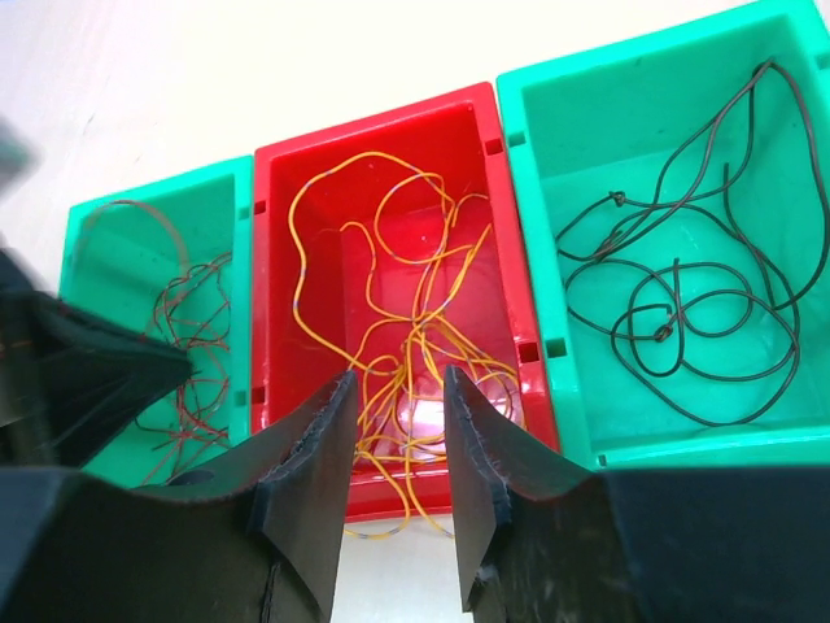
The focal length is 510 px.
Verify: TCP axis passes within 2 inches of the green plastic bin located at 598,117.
No.
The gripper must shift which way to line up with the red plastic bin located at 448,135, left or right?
Right.
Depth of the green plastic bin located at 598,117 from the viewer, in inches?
9.2 inches.
